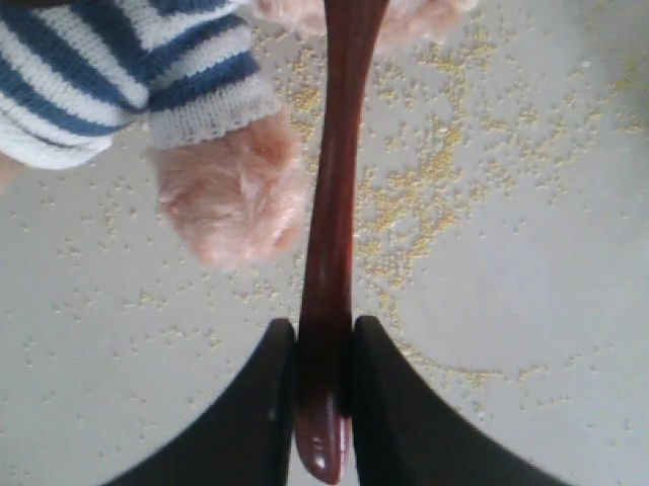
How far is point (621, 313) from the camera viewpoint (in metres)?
0.247

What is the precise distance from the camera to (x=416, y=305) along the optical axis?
248 mm

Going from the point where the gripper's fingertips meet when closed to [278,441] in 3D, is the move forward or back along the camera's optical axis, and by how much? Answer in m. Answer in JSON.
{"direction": "back", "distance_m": 0.043}

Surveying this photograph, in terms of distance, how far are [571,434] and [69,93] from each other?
271 mm

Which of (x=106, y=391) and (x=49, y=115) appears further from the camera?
(x=106, y=391)

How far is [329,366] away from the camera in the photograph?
4.14 inches

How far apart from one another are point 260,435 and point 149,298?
195 millimetres

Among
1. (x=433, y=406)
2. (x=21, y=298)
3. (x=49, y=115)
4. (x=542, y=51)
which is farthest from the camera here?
(x=21, y=298)

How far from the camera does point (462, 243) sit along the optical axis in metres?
0.243

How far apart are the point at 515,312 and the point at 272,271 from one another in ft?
0.398

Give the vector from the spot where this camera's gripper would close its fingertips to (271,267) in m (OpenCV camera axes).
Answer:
(-0.025, -0.009, 0.126)

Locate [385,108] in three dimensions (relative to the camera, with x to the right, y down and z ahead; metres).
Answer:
(0.030, -0.053, 0.234)

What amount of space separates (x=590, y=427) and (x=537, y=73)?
17.9 cm

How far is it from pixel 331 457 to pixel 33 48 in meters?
0.127

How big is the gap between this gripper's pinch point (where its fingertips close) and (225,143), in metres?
0.074

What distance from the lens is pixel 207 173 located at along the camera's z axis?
15.4cm

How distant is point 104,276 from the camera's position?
0.814ft

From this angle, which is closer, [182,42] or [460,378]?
[182,42]

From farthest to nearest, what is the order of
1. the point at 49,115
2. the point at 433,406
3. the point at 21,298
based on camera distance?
1. the point at 21,298
2. the point at 49,115
3. the point at 433,406

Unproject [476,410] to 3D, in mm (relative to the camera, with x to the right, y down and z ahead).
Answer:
(78, 96, 255)

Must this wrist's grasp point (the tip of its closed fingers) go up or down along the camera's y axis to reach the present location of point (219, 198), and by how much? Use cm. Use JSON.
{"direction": "up", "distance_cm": 3.9}

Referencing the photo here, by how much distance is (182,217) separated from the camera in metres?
0.157

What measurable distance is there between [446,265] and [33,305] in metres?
0.205

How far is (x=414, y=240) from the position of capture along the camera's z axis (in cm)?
24.3

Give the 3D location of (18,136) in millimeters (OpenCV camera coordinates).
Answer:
(-90, -26, 150)

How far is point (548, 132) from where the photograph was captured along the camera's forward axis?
0.234 meters

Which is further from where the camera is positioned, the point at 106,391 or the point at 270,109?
the point at 106,391
